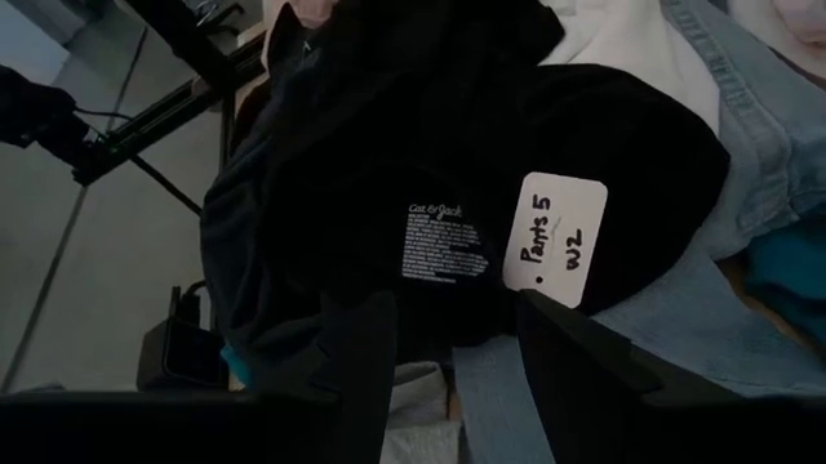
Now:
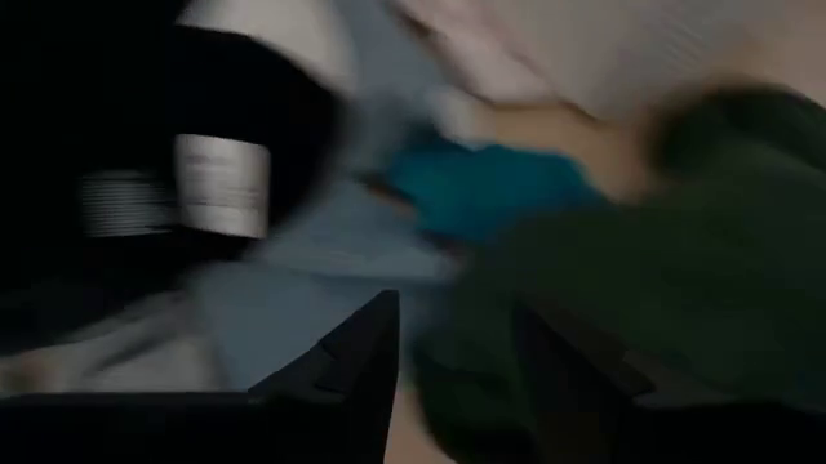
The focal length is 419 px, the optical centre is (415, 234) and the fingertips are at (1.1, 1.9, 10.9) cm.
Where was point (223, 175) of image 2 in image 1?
[543, 220]
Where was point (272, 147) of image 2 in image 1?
[609, 184]
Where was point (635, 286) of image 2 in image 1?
out of view
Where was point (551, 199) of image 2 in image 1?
out of view
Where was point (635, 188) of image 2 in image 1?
out of view
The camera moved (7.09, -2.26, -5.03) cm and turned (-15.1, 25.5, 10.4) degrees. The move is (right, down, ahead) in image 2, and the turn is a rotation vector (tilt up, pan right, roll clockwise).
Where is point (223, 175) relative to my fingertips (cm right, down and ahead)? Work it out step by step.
Same point in image 1: (543, 220)
Lens distortion: small
Corrected for the turn = (543, 220) rotated by (15.1, -25.5, -10.4) degrees = (339, 100)
Shift in x = 339 - 223 = 116 px
Pixels from centre = 339 - 415 = -76 px
Depth = (focal length * move right - pixels from centre * move ahead) / shift = (419 * 7.09 - (-76) * (-5.03)) / 116 = (2970.71 - 382.28) / 116 = 2588.43 / 116 = 22.3 cm
Right of the camera = (x - centre x) * depth / focal length = (223 - 415) * 22.3 / 419 = -10.2 cm
Down from the camera = (y - centre y) * depth / focal length = (175 - 234) * 22.3 / 419 = -3.1 cm
From the fingertips = (right, down, depth) - fingertips = (-10.2, -3.1, 22.3) - (1.1, 1.9, 10.9) = (-11.3, -5.0, 11.4) cm
Is that point where the fingertips would close? no
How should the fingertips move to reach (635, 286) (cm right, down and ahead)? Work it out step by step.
Same point in image 1: out of view, so can't triangulate
Estimated depth: about 17.0 cm
Right of the camera = (x - centre x) * depth / focal length = (635 - 415) * 17.0 / 419 = 8.9 cm
Down from the camera = (y - centre y) * depth / focal length = (286 - 234) * 17.0 / 419 = 2.1 cm
From the fingertips = (right, down, depth) - fingertips = (8.9, 2.1, 17.0) - (1.1, 1.9, 10.9) = (7.8, 0.2, 6.1) cm
Is that point where the fingertips would close? no
